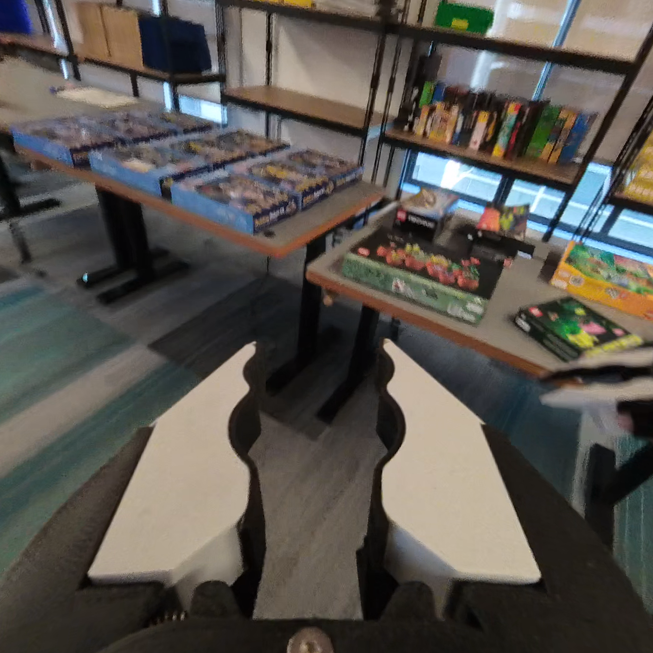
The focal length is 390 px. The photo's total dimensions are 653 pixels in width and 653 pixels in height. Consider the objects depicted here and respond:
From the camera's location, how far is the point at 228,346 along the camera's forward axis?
1.857 m

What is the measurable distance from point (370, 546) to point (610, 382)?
0.431 m

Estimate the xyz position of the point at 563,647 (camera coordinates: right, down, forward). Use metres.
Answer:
(0.033, 0.044, 0.048)

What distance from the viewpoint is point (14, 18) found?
14.379 feet

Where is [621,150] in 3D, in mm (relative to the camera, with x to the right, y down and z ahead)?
(1807, -1042, 2603)

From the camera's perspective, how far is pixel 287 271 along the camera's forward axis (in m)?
2.492

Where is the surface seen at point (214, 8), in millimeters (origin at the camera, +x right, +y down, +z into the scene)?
(-916, -2541, 3590)

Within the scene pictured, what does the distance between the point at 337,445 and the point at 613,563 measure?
1.471 meters

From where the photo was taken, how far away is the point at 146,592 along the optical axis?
0.055m

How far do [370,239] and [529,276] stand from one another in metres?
0.502

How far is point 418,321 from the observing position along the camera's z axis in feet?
3.276

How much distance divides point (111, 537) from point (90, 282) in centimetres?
236.9

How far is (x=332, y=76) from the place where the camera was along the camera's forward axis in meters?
3.332

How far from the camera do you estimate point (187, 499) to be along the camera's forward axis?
0.234 ft

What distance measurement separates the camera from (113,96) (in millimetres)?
2134

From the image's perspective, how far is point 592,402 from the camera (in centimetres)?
36.9

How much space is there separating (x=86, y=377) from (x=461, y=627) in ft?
6.120
